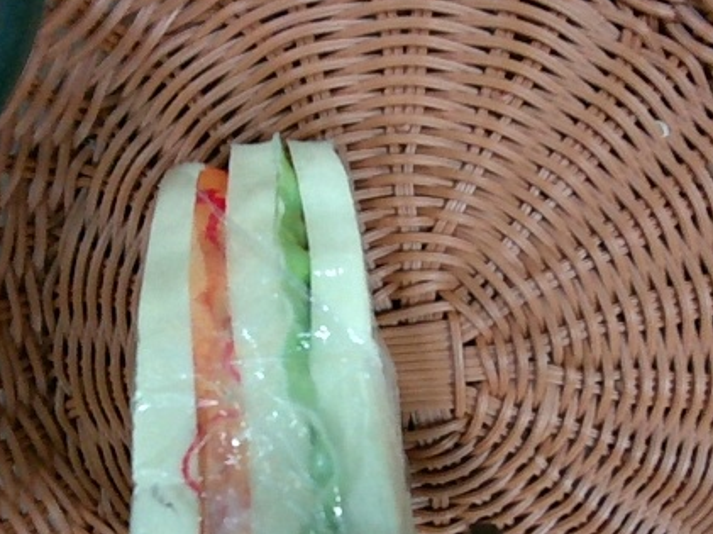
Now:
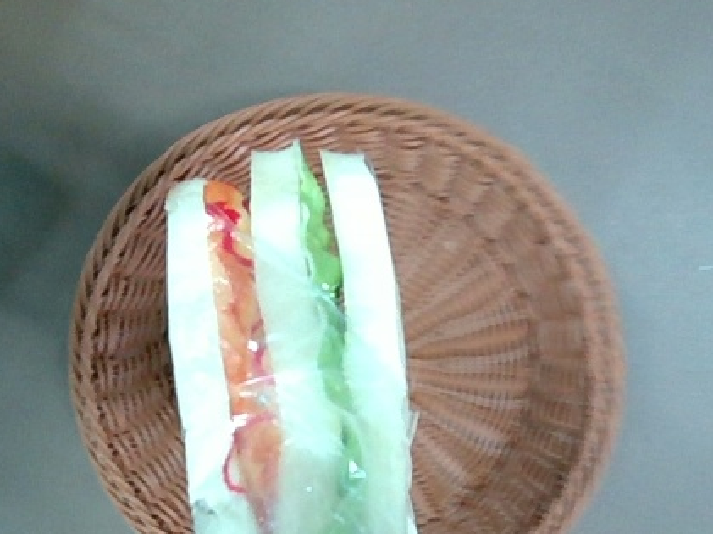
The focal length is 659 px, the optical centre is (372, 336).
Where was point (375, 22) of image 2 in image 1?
out of view
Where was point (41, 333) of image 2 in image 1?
out of view
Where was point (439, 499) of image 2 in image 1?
out of view
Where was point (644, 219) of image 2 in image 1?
out of view
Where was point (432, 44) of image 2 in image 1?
out of view
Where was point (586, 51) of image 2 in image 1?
out of view
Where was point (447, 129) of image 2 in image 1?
out of view
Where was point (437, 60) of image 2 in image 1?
out of view
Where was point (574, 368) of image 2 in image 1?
out of view
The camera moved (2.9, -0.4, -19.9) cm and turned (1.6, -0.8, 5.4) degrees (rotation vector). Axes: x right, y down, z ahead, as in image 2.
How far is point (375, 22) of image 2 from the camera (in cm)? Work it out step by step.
Match in image 1: out of view, so can't triangulate
Estimated depth: about 36.2 cm
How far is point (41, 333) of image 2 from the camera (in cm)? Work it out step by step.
Match in image 1: out of view, so can't triangulate
Estimated depth: about 41.1 cm
